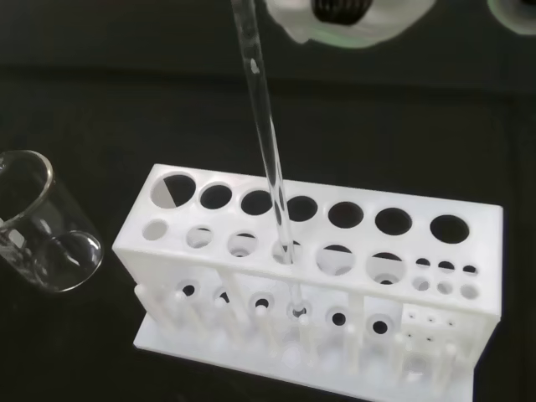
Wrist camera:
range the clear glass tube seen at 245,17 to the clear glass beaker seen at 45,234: 0.230 m
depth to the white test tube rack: 0.284 m
